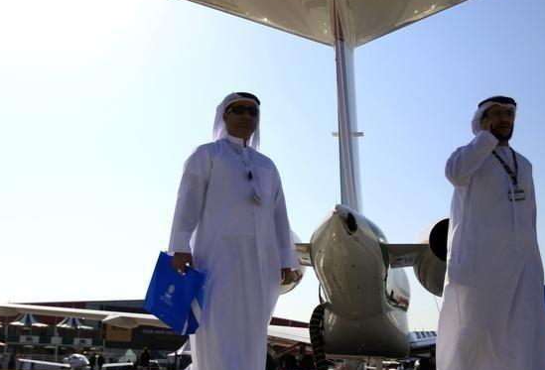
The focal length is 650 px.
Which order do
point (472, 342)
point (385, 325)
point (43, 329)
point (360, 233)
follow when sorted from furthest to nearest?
point (43, 329)
point (385, 325)
point (360, 233)
point (472, 342)

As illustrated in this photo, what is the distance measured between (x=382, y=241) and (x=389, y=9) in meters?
4.35

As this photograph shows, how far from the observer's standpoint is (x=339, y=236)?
38.9 ft

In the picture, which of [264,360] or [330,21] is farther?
[330,21]

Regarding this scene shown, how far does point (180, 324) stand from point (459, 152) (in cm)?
209

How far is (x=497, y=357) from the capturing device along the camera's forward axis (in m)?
3.84

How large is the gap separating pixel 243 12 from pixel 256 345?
8.58 metres

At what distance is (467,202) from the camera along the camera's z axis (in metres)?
4.27

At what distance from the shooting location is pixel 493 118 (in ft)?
14.3

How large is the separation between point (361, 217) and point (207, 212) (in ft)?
25.3

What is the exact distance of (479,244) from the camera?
13.4 feet

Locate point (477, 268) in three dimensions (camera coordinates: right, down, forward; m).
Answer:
(1.29, 0.53, 4.04)

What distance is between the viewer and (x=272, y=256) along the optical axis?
14.5ft

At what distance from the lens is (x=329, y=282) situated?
519 inches

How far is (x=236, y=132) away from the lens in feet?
15.5

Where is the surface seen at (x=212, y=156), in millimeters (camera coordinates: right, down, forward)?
(-408, -199, 4541)

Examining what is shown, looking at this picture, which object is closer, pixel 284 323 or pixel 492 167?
pixel 492 167

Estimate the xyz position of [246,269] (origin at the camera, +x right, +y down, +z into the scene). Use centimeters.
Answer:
(-16, 53, 417)

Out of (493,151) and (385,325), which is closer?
(493,151)

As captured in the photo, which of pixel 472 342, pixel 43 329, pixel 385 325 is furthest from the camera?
pixel 43 329

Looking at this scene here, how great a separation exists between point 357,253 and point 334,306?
2290 millimetres

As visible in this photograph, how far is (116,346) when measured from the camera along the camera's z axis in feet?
227

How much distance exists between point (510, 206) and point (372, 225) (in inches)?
316
